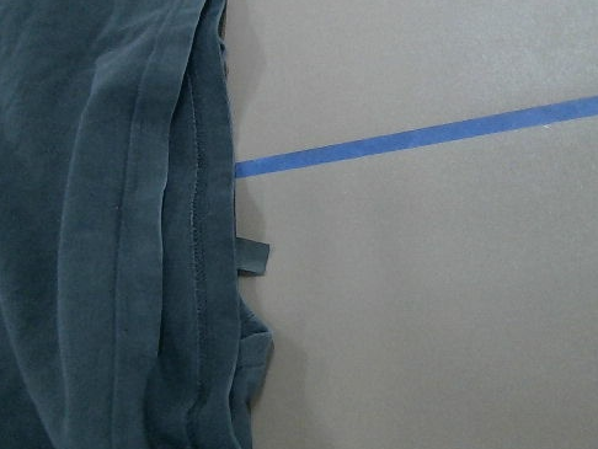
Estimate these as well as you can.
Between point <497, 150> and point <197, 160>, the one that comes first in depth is point <497, 150>.
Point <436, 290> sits 259 millimeters from the camera.
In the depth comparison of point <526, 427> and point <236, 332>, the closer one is point <526, 427>.
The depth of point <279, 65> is 332 millimeters.
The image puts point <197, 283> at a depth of 283 millimeters.
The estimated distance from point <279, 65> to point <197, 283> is 137 millimeters.
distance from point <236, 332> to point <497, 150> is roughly 153 millimeters
